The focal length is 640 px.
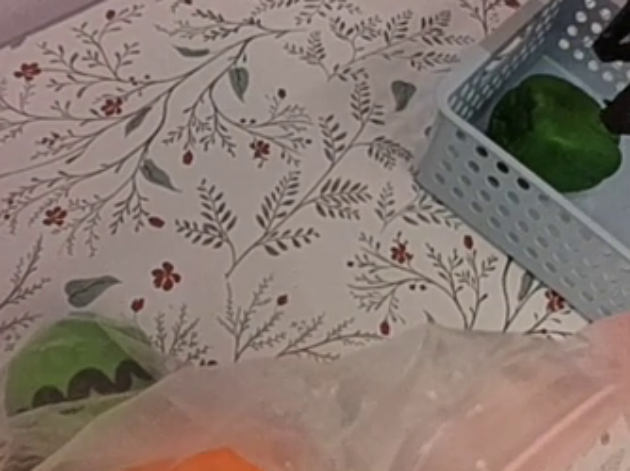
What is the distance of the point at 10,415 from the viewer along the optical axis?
28.0 cm

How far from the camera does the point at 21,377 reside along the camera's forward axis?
28.8 cm

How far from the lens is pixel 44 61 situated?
1.409ft

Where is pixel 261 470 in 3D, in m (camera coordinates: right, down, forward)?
(-0.022, 0.092, 0.240)

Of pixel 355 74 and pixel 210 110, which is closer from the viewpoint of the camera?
pixel 210 110

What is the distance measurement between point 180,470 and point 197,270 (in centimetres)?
15.3

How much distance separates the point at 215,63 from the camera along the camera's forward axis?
1.470 feet

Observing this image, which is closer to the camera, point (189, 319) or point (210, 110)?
point (189, 319)

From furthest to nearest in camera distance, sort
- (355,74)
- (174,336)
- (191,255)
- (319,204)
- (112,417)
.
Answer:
(355,74) → (319,204) → (191,255) → (174,336) → (112,417)

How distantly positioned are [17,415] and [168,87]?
246 millimetres

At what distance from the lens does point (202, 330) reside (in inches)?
13.92

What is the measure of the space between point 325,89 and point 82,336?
246 millimetres

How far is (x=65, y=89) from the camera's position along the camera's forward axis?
420 mm

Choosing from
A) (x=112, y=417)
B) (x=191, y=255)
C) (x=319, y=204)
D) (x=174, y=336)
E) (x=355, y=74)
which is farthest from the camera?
(x=355, y=74)

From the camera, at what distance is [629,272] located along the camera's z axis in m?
0.329

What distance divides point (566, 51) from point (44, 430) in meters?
0.460

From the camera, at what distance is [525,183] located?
0.345 m

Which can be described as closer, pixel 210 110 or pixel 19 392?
pixel 19 392

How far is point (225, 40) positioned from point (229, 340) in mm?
230

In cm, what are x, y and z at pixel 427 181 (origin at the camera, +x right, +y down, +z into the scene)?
(7.2, -3.5, 40.8)

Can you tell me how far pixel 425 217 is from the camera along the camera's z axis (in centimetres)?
41.0

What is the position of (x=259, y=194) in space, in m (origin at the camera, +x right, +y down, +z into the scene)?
(-0.035, -0.025, 0.400)

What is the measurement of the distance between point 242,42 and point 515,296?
26.6 cm
